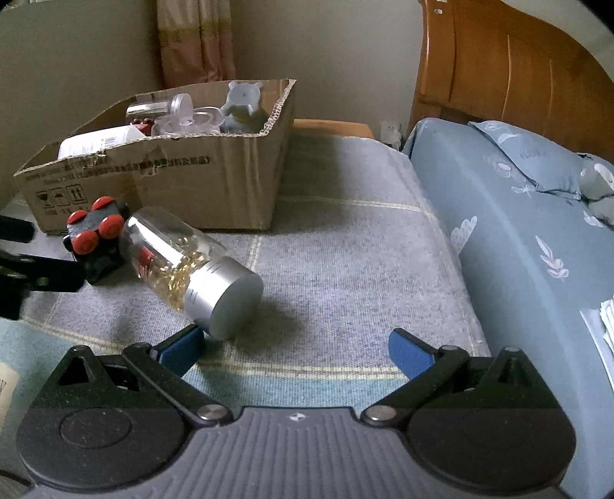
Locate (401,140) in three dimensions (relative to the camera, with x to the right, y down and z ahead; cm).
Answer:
(45.1, -52.6, 109.3)

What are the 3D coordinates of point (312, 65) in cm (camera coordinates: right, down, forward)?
(6.0, -77.6, 93.3)

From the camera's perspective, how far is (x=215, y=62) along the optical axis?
2.285ft

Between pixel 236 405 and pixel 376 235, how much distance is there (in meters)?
0.155

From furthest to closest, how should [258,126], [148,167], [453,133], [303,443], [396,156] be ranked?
[453,133], [396,156], [258,126], [148,167], [303,443]

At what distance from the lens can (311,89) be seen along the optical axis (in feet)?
3.299

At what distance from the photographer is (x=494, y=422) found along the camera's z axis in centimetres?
4.3

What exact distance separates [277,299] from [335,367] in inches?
2.13

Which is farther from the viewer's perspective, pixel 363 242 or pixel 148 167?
pixel 363 242

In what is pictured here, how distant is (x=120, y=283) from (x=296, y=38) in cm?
111.7

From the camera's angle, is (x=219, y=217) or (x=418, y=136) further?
(x=418, y=136)

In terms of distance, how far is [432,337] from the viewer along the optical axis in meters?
0.152

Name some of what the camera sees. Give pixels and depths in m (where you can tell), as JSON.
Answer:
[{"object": "cardboard box", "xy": [215, 180], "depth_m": 0.174}, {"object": "blue quilted bed", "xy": [518, 230], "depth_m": 0.414}, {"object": "silver lid", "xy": [223, 297], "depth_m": 0.124}, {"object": "wooden headboard", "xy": [518, 65]}]

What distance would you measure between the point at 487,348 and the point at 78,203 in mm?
325

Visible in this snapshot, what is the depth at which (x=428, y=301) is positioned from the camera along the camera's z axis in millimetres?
170

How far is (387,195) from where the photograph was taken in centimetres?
25.3

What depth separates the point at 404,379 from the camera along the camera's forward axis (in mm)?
135

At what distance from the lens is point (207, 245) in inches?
5.67
